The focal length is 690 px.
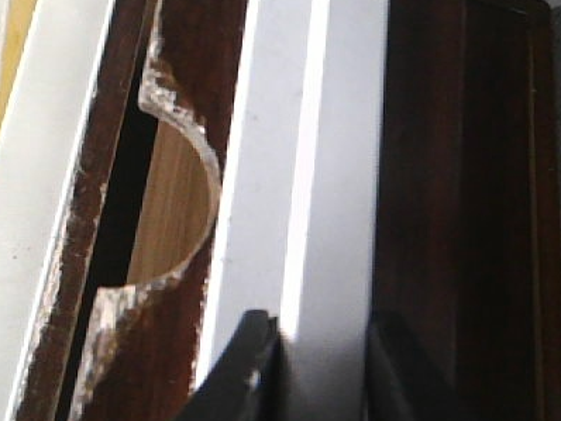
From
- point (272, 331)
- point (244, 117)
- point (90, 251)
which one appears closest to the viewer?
point (272, 331)

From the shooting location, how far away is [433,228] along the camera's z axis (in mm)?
148

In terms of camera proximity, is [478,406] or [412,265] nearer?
[412,265]

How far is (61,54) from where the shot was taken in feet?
0.90

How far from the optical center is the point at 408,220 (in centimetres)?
14.8

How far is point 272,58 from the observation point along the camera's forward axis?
0.489 feet

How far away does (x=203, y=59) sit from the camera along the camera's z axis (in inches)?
6.08

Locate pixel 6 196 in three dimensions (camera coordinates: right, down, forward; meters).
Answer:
(-0.097, -0.005, 0.255)

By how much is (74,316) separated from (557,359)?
192mm

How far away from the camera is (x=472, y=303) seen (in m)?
0.29

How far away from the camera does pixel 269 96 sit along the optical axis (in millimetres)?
147

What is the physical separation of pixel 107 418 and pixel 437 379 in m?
0.07

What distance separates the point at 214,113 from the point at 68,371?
0.421 feet

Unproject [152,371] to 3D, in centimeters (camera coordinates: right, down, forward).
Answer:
(-2.4, 3.0, 13.5)

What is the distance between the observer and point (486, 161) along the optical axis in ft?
1.00

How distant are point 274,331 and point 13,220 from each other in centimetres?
17.6

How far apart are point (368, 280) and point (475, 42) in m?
0.25

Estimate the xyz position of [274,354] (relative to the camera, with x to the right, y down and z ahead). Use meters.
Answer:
(-0.001, 0.020, 0.099)

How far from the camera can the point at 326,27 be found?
11.9 cm

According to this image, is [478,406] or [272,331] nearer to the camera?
[272,331]

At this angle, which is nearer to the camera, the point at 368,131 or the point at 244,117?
the point at 368,131

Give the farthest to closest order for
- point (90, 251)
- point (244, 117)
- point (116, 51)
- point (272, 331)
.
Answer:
point (116, 51) > point (90, 251) > point (244, 117) > point (272, 331)
